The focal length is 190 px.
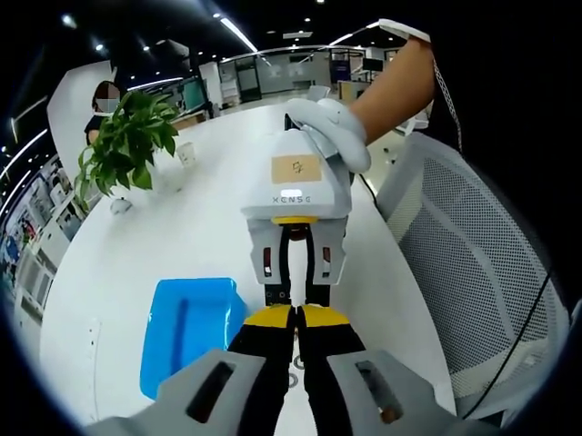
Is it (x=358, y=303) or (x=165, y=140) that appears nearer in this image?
(x=358, y=303)

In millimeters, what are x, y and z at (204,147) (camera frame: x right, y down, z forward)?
(-407, -324, 758)

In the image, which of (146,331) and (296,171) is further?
(146,331)

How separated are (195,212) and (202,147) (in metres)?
0.52

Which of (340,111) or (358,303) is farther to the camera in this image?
(358,303)

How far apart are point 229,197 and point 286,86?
6.38 metres

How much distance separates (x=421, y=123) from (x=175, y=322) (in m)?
2.13

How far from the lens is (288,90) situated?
527.7 cm

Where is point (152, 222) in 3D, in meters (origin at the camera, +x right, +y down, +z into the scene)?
(-0.366, 0.007, 0.397)

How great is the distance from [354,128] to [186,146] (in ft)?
2.18

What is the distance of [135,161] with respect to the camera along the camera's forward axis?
34.1cm

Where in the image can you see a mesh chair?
[473,273]

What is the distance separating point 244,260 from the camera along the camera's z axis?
0.29 m

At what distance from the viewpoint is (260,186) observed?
0.10m

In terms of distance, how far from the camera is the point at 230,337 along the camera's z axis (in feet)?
0.54

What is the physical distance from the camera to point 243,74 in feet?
15.63

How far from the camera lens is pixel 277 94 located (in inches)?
210.06

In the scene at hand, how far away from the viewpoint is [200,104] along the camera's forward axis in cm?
130.3
